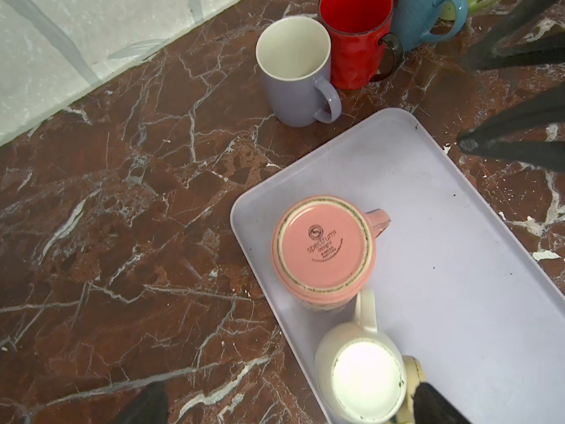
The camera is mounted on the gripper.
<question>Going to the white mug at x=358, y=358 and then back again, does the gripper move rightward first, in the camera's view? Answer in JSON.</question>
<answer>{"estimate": "yes"}</answer>
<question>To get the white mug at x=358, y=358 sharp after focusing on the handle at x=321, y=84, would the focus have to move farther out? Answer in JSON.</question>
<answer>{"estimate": "no"}</answer>
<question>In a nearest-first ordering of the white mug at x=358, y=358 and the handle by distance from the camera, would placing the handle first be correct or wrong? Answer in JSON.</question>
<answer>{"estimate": "wrong"}</answer>
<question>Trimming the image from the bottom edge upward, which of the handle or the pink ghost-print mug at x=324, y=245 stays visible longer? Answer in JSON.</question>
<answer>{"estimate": "the handle"}</answer>
